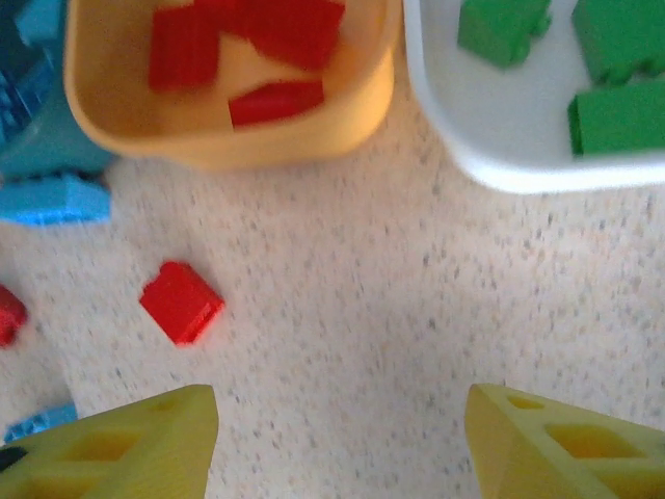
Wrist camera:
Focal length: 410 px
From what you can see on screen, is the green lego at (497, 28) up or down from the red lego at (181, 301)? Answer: Up
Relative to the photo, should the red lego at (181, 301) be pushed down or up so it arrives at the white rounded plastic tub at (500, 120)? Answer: Up
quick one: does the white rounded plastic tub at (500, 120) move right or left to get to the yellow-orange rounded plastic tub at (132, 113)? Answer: Left
